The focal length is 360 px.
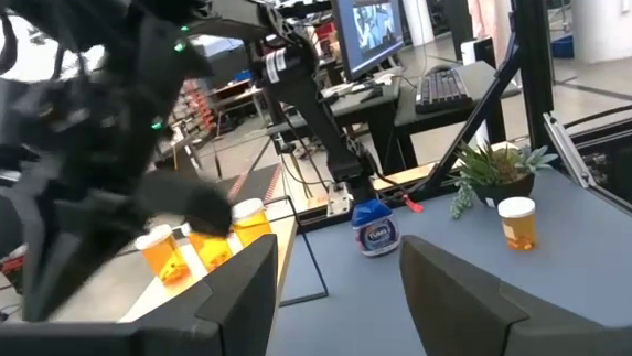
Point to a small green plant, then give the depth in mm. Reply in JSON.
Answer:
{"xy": [497, 168], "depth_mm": 578}

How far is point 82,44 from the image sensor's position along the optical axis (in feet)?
0.715

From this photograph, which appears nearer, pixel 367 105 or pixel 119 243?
pixel 119 243

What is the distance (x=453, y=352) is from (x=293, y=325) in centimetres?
48.3

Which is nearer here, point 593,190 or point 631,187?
point 593,190

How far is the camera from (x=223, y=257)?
17.36 inches

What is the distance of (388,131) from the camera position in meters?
1.130

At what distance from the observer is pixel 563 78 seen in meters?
3.533

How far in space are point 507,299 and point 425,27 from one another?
4.862 m

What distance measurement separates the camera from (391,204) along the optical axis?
74.7cm

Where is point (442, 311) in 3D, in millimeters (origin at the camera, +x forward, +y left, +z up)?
(79, -28, -30)

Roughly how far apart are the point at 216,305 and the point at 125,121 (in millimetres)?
198

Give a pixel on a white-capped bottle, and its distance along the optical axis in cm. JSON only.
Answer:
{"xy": [516, 222], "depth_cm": 49.0}

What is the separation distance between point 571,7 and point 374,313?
4.289 metres

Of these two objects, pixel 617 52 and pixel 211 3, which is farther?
pixel 617 52

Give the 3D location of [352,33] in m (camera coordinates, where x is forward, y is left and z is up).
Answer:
(0.832, -0.083, 0.333)

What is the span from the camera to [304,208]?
0.841 m

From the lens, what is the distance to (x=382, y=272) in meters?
0.565

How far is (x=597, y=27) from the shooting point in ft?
11.388
